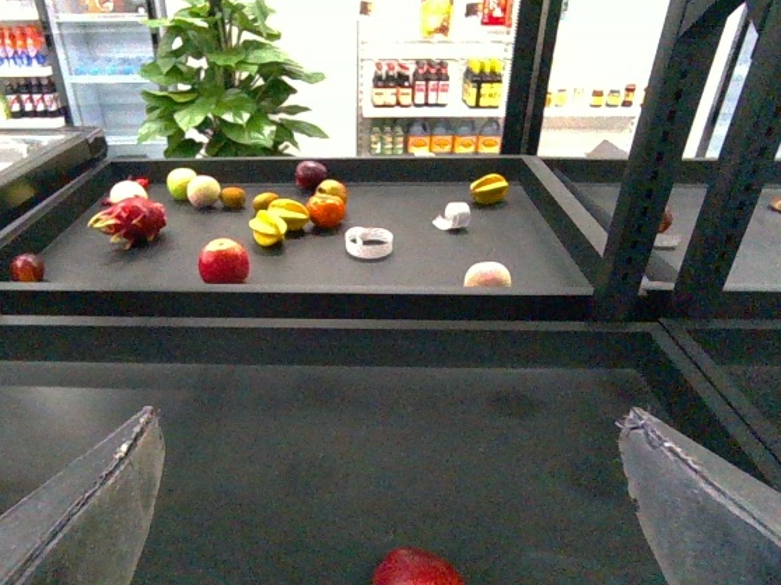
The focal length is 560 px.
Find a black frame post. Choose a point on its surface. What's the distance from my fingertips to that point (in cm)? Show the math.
Where the fingertips would meet: at (377, 421), depth ≈ 10.0 cm
Black frame post: at (543, 16), depth ≈ 161.4 cm
Ahead = object depth - fingertip depth = 161.4 - 10.0 = 151.4 cm
Right of the fingertips ≈ 60.5 cm
Down from the fingertips ≈ -84.1 cm
Total distance = √(ahead² + right² + down²) = √(151.4² + 60.5² + (-84.1)²) = 183.5 cm
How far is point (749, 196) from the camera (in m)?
0.733
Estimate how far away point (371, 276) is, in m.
1.059
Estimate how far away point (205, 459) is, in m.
0.682
